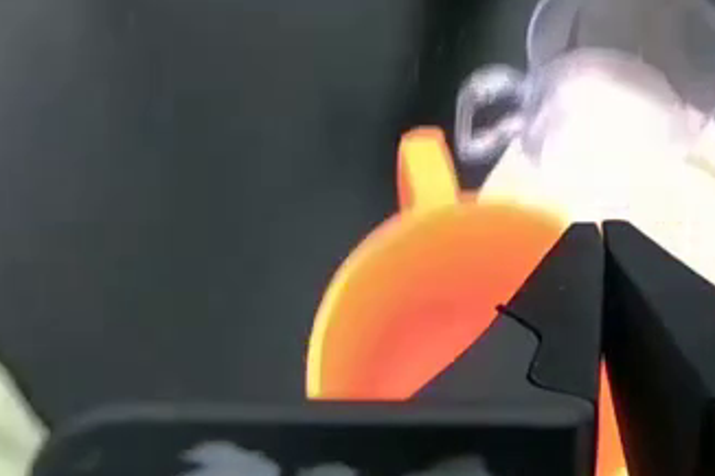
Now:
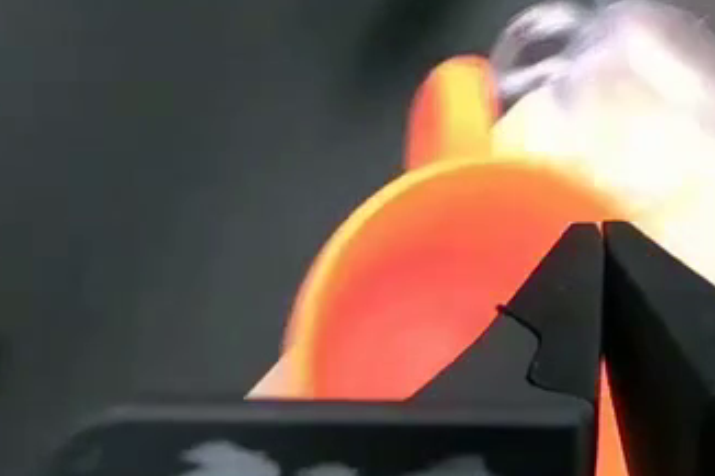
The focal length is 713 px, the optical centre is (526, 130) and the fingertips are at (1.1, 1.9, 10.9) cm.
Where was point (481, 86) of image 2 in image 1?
[442, 154]
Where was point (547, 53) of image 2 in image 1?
[497, 115]
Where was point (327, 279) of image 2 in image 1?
[331, 321]
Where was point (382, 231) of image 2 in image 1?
[375, 277]
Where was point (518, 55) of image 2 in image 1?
[472, 122]
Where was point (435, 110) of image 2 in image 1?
[405, 183]
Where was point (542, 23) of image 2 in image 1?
[489, 91]
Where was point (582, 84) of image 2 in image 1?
[541, 135]
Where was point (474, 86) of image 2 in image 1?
[435, 153]
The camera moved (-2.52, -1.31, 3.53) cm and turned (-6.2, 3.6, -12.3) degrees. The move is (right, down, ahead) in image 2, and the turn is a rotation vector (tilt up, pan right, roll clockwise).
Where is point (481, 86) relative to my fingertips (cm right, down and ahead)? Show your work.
Match in image 1: (442, 154)
Lens distortion: small
Without the rotation = (442, 154) rotated by (6.2, -3.6, 12.3) degrees = (401, 54)
Parallax in x = 401 − 481 = -80 px
Pixels from centre = 401 − 526 = -125 px
Depth = (focal length × move right − pixels from centre × move ahead) / parallax = (713 × (-2.52) − (-125) × 3.53) / (-80) = (-1796.76 − (-441.25)) / (-80) = -1355.51 / (-80) = 16.9 cm
Right of the camera = (x − centre x) × depth / focal length = (481 − 526) × 16.9 / 713 = -1.1 cm
Down from the camera = (y − centre y) × depth / focal length = (86 − 130) × 16.9 / 713 = -1.0 cm
From the fingertips = (right, down, depth) − fingertips = (-1.1, -1.0, 16.9) − (1.1, 1.9, 10.9) = (-2.2, -2.9, 6.0) cm
Is that point where the fingertips would close? no
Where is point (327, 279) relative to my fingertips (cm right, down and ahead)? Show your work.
Match in image 1: (331, 321)
Lens distortion: small
Without the rotation = (331, 321) rotated by (6.2, -3.6, 12.3) degrees = (258, 194)
Parallax in y = 194 − 279 = -85 px
Pixels from centre = 194 − 130 = 64 px
Depth = (focal length × move down − pixels from centre × move ahead) / parallax = (713 × (-1.31) − 64 × 3.53) / (-85) = (-934.03 − 225.92) / (-85) = -1159.95 / (-85) = 13.6 cm
Right of the camera = (x − centre x) × depth / focal length = (327 − 526) × 13.6 / 713 = -3.8 cm
Down from the camera = (y − centre y) × depth / focal length = (279 − 130) × 13.6 / 713 = 2.8 cm
From the fingertips = (right, down, depth) − fingertips = (-3.8, 2.8, 13.6) − (1.1, 1.9, 10.9) = (-4.9, 0.9, 2.7) cm
Is that point where the fingertips would close? no
